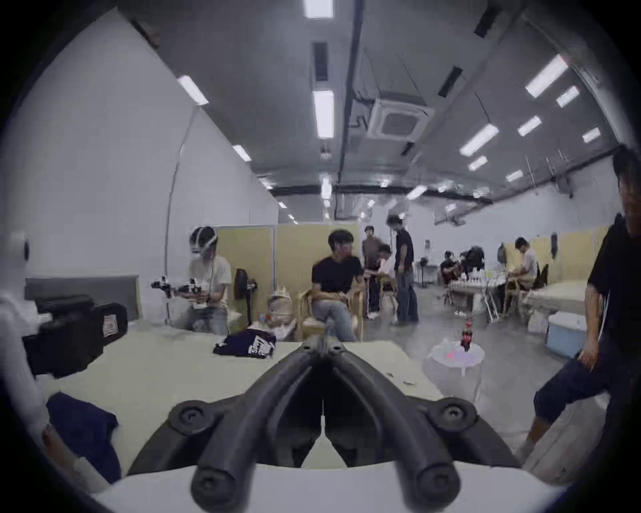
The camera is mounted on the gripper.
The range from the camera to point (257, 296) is 209 cm.
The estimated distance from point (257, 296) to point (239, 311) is 28 cm.
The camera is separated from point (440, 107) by 282 cm.
